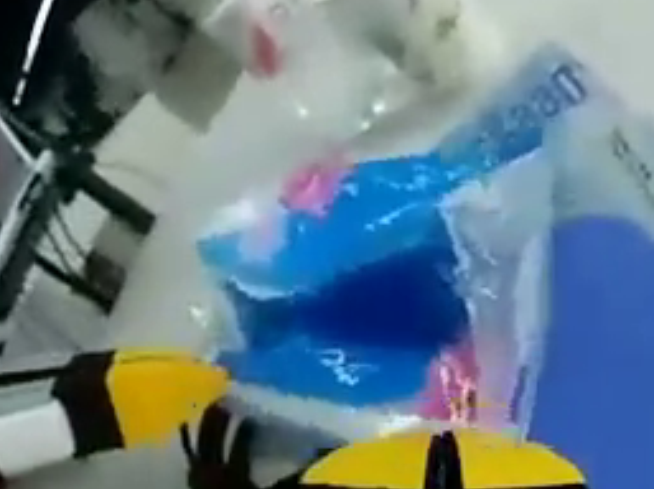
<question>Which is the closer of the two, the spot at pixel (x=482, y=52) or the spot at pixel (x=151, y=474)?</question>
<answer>The spot at pixel (x=482, y=52).</answer>
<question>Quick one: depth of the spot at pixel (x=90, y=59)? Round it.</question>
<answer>Roughly 187 in.</answer>
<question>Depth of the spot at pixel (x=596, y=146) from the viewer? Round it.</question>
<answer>Roughly 6 in.</answer>
